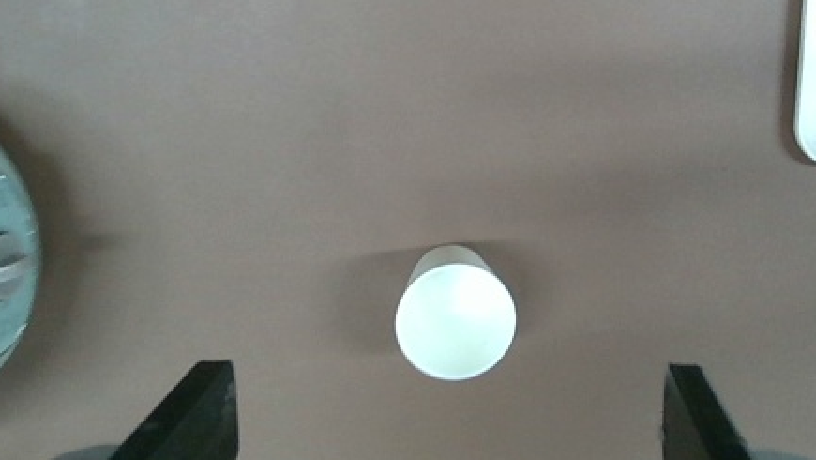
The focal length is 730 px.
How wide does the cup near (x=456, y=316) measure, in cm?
roughly 7.9 cm
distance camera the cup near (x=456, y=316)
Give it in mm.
roughly 458 mm
